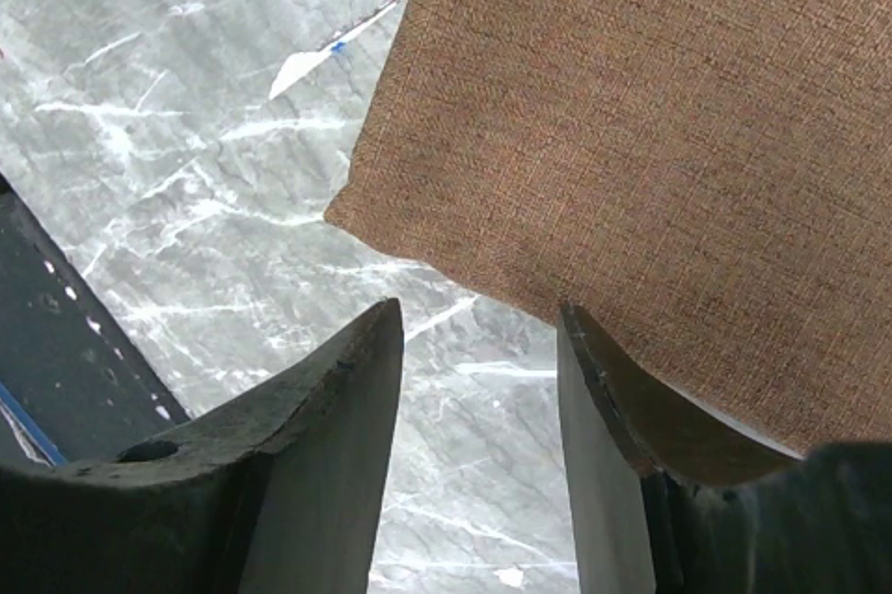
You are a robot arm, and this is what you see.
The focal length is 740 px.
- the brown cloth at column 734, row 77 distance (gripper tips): 0.08 m
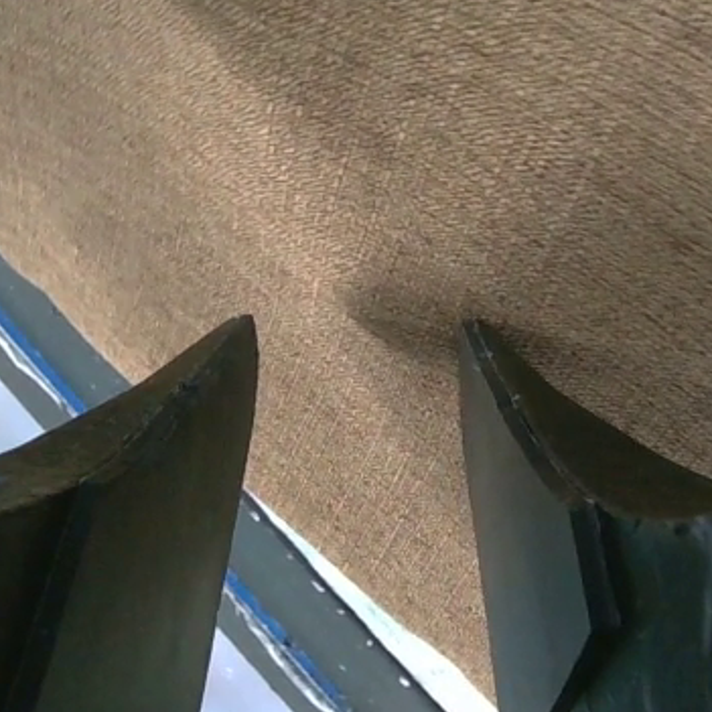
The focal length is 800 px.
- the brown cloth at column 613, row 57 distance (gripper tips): 0.07 m
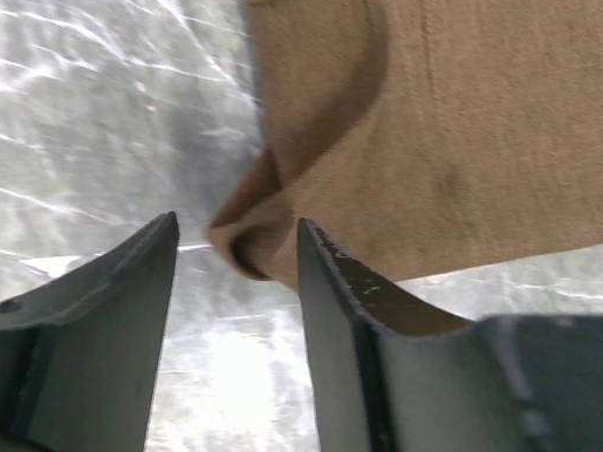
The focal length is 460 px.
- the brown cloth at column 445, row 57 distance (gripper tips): 0.13 m
